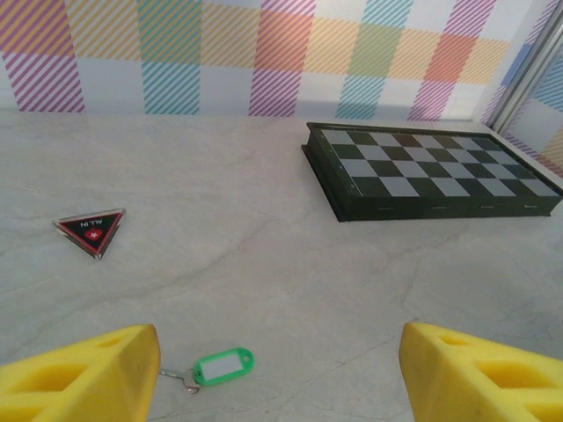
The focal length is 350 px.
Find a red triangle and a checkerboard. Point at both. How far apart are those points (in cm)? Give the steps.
Red triangle: at (91, 232), depth: about 34.0 cm
Checkerboard: at (450, 170), depth: about 49.3 cm
Gap in the image plane: about 44.1 cm
Depth gap = 49.3 - 34.0 = 15.3 cm
Straight-line distance = sqrt(gap in the image plane^2 + depth gap^2) = sqrt(44.1^2 + 15.3^2) = 46.7 cm
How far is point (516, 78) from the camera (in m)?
0.750
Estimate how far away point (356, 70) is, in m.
0.628
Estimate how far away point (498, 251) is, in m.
0.438
